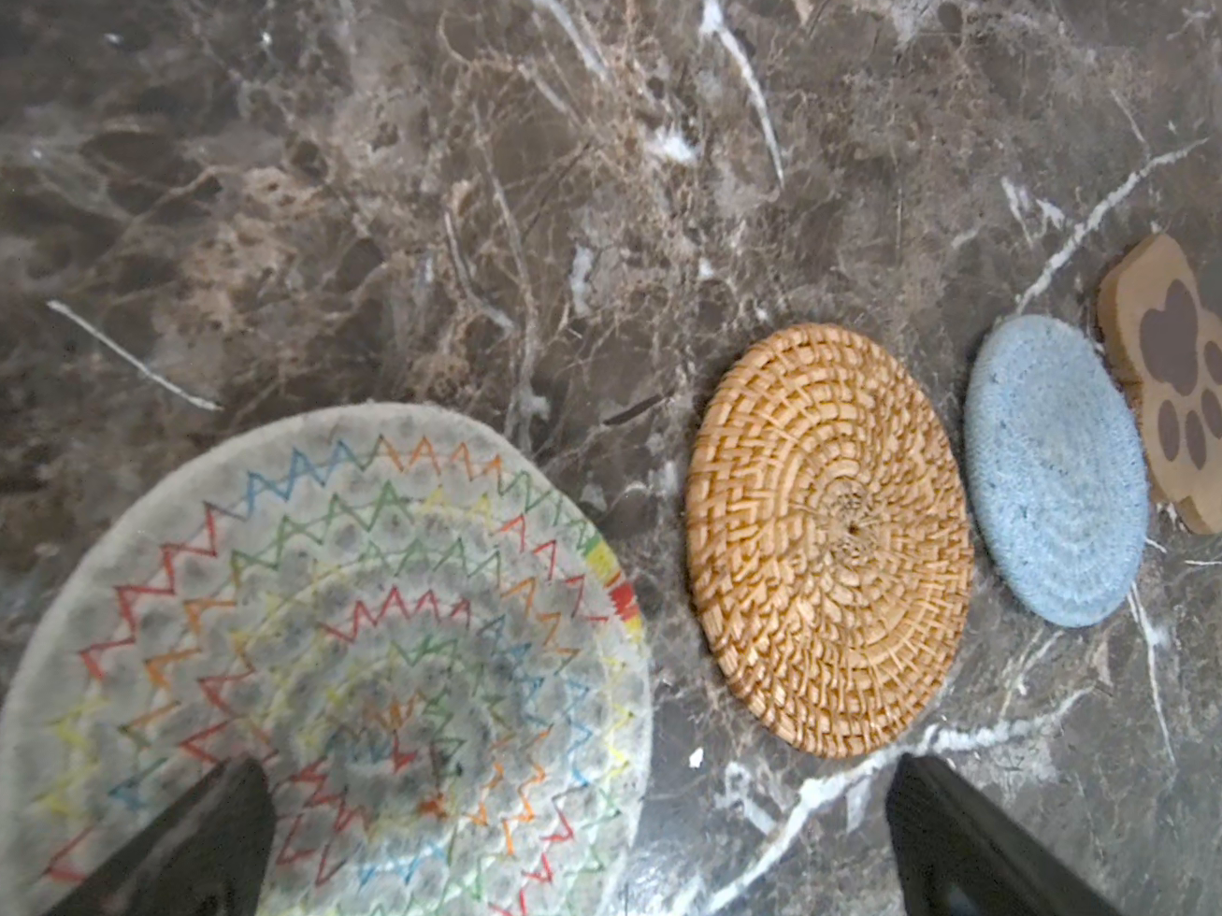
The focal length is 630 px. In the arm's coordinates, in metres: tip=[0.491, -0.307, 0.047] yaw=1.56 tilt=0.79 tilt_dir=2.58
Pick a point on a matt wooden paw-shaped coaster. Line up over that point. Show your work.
Matt wooden paw-shaped coaster: pixel (1172, 360)
Spot straight below the gripper: (510, 756)
Offset right in the image ~ 0.309 m
Offset up in the image ~ 0.113 m
Image right, in the arm's axes = (cos(yaw), sin(yaw)) = (cos(1.56), sin(1.56)) = (0.011, 1.000)
Image up, in the arm's axes = (-sin(yaw), cos(yaw)) = (-1.000, 0.011)
Move = offset right * image right + offset up * image up = 0.309 * (0.011, 1.000) + 0.113 * (-1.000, 0.011) = (-0.110, 0.310) m
Target = tip + move = (0.491, -0.307) + (-0.110, 0.310) = (0.381, 0.003) m
Distance to move = sqrt((-0.110)**2 + 0.310**2) = 0.329 m
Lined up to begin with (within 0.02 m)? 0.329 >= 0.02, so no
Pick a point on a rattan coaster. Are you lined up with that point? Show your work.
Rattan coaster: pixel (829, 532)
Spot straight below the gripper: (510, 756)
Offset right in the image ~ 0.090 m
Offset up in the image ~ 0.040 m
Image right, in the arm's axes = (cos(yaw), sin(yaw)) = (cos(1.56), sin(1.56)) = (0.011, 1.000)
Image up, in the arm's axes = (-sin(yaw), cos(yaw)) = (-1.000, 0.011)
Move = offset right * image right + offset up * image up = 0.090 * (0.011, 1.000) + 0.040 * (-1.000, 0.011) = (-0.039, 0.090) m
Target = tip + move = (0.491, -0.307) + (-0.039, 0.090) = (0.452, -0.217) m
Distance to move = sqrt((-0.039)**2 + 0.090**2) = 0.098 m
Lined up (within 0.02 m)? 0.098 >= 0.02, so no
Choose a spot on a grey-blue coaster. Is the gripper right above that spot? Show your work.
Grey-blue coaster: pixel (1054, 453)
Spot straight below the gripper: (510, 756)
Offset right in the image ~ 0.201 m
Offset up in the image ~ 0.067 m
Image right, in the arm's axes = (cos(yaw), sin(yaw)) = (cos(1.56), sin(1.56)) = (0.011, 1.000)
Image up, in the arm's axes = (-sin(yaw), cos(yaw)) = (-1.000, 0.011)
Move = offset right * image right + offset up * image up = 0.201 * (0.011, 1.000) + 0.067 * (-1.000, 0.011) = (-0.065, 0.202) m
Target = tip + move = (0.491, -0.307) + (-0.065, 0.202) = (0.426, -0.105) m
Distance to move = sqrt((-0.065)**2 + 0.202**2) = 0.212 m
Lined up (within 0.02 m)? 0.212 >= 0.02, so no
